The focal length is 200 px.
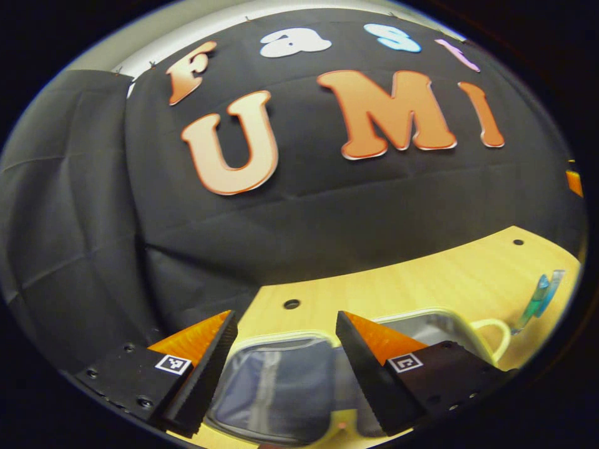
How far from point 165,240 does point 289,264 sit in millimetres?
469

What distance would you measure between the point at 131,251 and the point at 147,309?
271 mm

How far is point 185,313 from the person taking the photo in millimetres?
655

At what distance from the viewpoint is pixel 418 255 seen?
0.61 metres

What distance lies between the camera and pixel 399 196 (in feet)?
1.80

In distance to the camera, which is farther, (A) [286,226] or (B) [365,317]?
(A) [286,226]

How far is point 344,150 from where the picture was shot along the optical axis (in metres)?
0.52

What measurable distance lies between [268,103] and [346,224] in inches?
19.01

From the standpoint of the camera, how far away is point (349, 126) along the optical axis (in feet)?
1.60

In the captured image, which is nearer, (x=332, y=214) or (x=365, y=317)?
(x=365, y=317)

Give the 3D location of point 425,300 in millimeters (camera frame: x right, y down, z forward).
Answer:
(341, 227, 420)

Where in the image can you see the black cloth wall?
(92, 237)

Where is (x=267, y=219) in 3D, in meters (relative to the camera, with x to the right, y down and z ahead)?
(-0.099, -0.017, 0.610)

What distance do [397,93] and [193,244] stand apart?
87.5 cm

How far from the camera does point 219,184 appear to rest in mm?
571

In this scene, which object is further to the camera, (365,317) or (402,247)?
(402,247)

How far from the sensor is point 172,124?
0.52 metres

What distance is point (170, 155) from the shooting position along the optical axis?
0.54 metres
